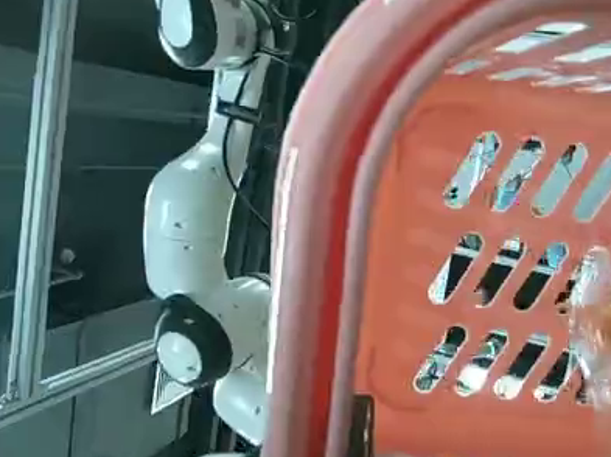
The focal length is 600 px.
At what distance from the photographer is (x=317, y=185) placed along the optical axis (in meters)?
0.10

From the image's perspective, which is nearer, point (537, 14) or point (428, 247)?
point (537, 14)

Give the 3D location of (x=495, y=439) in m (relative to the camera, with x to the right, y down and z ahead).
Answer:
(0.079, 0.088, 0.246)

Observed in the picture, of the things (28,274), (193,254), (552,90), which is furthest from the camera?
(28,274)

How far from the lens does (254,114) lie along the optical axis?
2.743ft

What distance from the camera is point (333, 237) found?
97 mm

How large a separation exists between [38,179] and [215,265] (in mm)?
511

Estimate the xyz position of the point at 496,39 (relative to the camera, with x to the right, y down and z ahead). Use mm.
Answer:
(31, -31, 94)

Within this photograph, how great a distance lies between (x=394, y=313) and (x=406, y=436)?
2.03 inches

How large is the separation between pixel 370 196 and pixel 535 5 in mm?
39

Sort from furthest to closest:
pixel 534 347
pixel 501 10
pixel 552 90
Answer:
1. pixel 534 347
2. pixel 552 90
3. pixel 501 10

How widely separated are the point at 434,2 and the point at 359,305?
0.165 feet

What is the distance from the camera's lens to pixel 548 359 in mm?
259

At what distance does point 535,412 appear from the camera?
0.25 metres

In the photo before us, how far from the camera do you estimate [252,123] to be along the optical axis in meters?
0.84

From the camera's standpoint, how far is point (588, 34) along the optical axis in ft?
0.38

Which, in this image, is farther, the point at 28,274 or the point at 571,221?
the point at 28,274

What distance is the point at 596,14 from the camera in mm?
92

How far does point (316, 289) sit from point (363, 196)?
17mm

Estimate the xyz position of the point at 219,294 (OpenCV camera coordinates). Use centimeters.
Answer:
(-11.0, 8.7, 81.8)

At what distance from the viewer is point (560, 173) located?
0.24m

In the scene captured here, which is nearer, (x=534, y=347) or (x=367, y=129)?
(x=367, y=129)

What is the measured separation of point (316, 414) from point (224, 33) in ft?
2.23
